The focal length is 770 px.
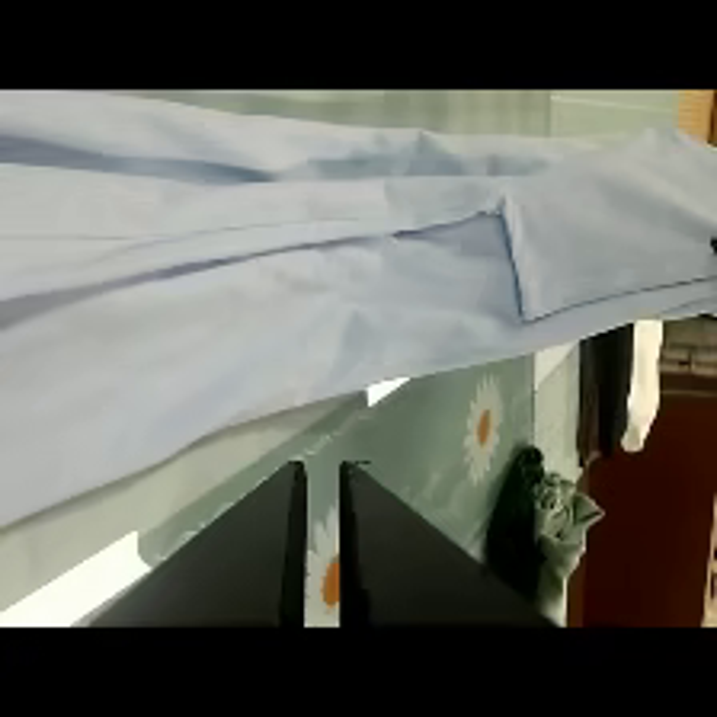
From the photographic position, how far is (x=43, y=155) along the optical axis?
29.8cm

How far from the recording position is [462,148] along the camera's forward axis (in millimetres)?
620

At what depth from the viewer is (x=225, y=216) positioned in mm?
396

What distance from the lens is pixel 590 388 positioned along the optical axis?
4.211 feet

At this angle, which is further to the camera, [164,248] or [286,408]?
[286,408]

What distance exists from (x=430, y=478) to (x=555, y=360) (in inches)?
17.22

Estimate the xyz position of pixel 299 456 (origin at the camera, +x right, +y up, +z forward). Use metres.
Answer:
(-0.022, -0.054, 0.489)

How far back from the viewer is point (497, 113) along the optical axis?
724 mm

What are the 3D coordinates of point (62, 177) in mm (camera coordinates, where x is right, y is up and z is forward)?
(-108, 77, 306)

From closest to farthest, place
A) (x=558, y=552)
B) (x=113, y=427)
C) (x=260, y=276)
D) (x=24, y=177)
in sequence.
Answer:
(x=24, y=177)
(x=113, y=427)
(x=260, y=276)
(x=558, y=552)

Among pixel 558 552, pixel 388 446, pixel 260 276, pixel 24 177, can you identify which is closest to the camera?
pixel 24 177

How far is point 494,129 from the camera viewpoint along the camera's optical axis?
71.9 centimetres

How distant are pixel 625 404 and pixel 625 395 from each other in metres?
0.021

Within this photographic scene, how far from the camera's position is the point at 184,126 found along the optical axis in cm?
36.1

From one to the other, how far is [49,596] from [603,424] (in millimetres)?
1202

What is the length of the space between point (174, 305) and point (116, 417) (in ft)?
0.201

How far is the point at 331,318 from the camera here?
50.1cm

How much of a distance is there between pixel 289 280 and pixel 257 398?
0.238 ft

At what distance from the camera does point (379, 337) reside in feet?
1.812

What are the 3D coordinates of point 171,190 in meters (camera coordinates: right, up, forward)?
(-0.076, 0.085, 0.360)

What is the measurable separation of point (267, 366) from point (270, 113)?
140 mm

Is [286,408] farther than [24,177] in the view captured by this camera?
Yes

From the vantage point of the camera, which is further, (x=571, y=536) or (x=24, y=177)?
(x=571, y=536)
